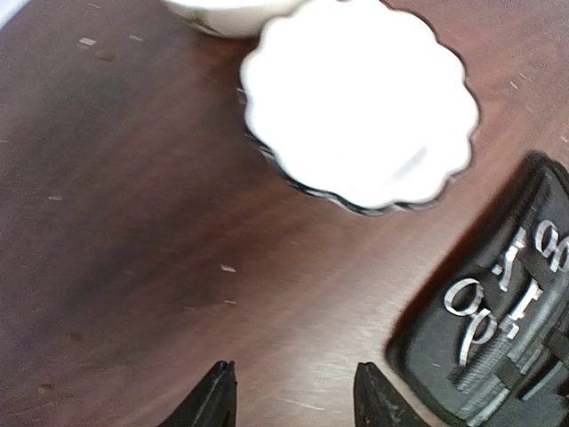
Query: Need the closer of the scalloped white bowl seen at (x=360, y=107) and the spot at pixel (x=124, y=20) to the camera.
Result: scalloped white bowl seen at (x=360, y=107)
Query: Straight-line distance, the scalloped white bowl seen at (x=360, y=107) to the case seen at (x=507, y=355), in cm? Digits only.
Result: 21.4
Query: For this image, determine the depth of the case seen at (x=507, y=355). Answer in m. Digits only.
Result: 0.178
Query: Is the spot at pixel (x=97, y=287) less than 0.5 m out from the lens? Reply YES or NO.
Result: YES
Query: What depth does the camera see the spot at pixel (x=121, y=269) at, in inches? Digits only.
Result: 7.2
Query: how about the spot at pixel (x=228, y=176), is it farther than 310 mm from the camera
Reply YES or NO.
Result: NO
